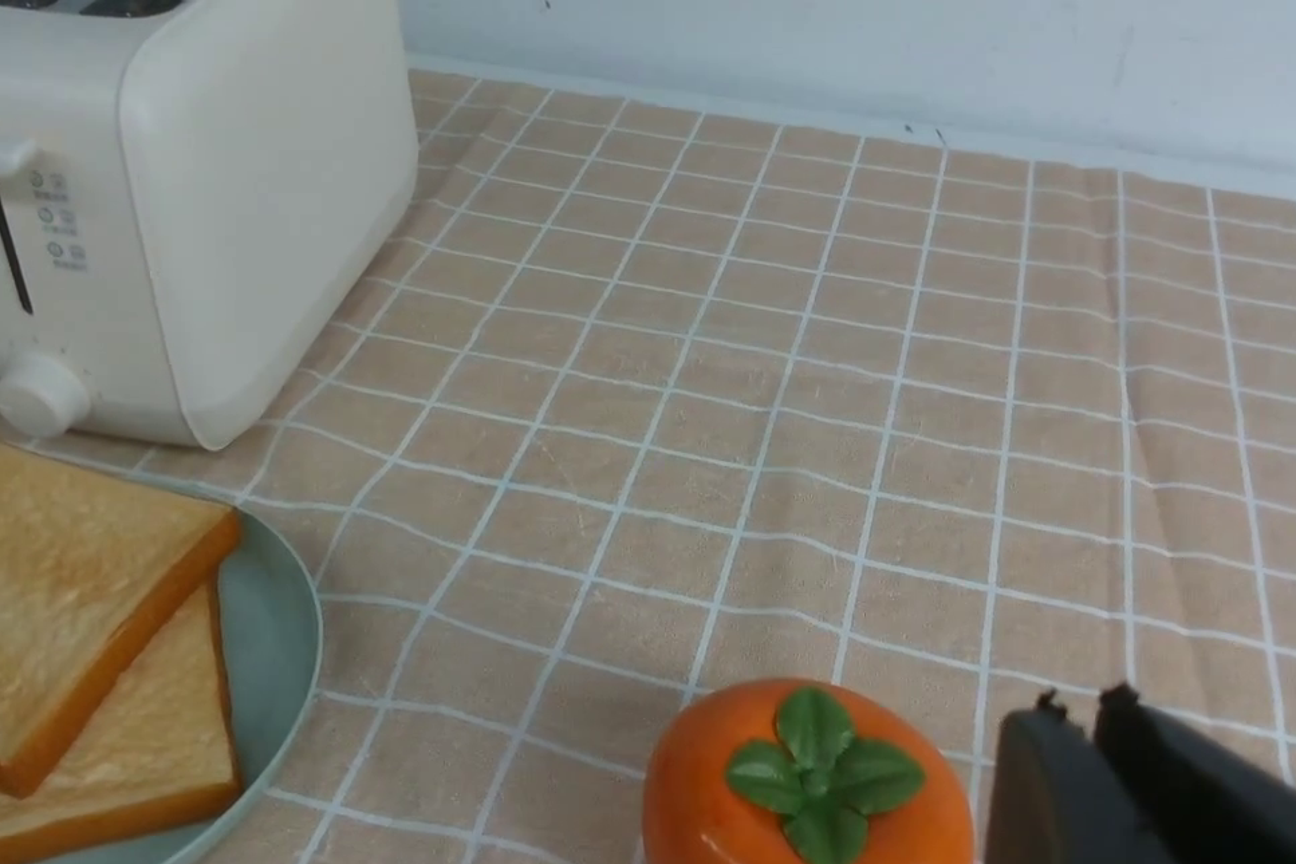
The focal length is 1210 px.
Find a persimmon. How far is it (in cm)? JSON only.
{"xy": [808, 815], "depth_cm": 32.2}
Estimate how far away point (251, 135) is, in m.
0.455
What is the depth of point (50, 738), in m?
0.359
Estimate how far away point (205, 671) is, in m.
0.397
